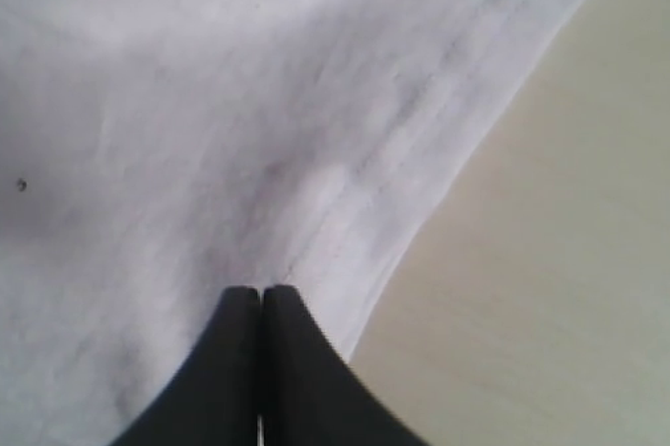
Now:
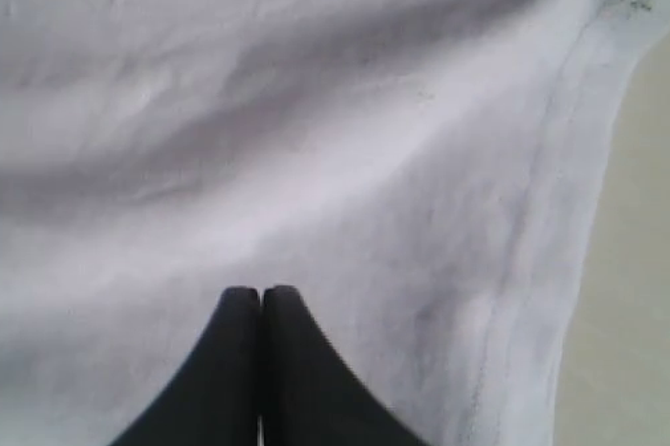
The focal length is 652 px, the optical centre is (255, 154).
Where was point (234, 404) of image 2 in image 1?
on the gripper
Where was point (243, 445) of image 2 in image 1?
on the gripper
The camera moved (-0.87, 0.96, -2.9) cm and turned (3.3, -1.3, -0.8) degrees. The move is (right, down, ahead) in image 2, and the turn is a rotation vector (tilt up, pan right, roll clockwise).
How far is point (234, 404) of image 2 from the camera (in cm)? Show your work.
Same point in image 1: it moves with the camera, so can't triangulate
Estimated depth ≈ 7.8 cm
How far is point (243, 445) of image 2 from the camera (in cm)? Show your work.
Same point in image 1: it moves with the camera, so can't triangulate
Estimated depth ≈ 7.0 cm
